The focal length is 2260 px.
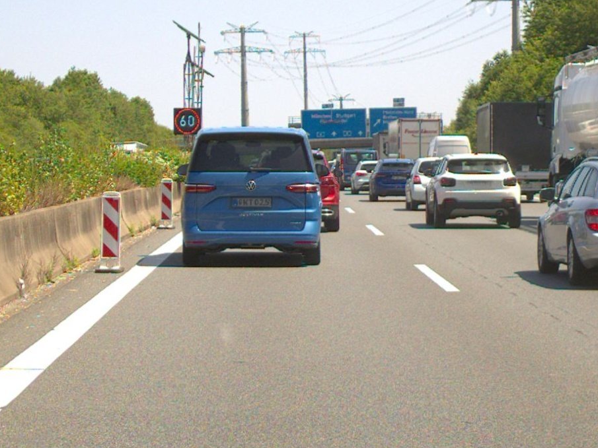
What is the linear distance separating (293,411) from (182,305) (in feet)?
29.9

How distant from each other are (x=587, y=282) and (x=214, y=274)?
461 cm

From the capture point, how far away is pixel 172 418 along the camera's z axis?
42.3 ft

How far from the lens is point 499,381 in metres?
15.2

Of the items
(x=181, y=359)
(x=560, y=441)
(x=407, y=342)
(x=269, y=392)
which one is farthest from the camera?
(x=407, y=342)

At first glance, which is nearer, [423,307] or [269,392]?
[269,392]

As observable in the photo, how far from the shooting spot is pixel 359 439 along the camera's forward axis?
12051 mm

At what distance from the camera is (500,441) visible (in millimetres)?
12044

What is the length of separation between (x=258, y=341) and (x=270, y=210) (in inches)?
460

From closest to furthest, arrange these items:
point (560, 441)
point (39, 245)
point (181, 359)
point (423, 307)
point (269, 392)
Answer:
1. point (560, 441)
2. point (269, 392)
3. point (181, 359)
4. point (423, 307)
5. point (39, 245)

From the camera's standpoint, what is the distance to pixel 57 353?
16918 millimetres

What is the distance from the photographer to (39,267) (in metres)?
24.6

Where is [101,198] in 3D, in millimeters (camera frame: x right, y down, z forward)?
(-2939, -369, 33696)

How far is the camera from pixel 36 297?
912 inches

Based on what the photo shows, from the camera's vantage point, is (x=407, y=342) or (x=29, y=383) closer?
(x=29, y=383)

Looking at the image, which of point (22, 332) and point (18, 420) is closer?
point (18, 420)

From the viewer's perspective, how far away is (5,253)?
22344mm

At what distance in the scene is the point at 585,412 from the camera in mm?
13400

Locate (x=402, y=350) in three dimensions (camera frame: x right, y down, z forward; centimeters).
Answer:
(80, 96, 1745)

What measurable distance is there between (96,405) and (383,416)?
1.78 metres

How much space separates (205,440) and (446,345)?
6215 mm

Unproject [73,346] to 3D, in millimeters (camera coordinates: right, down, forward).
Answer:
(-1751, 947, 17623)

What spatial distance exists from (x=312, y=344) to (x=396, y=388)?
3290 millimetres
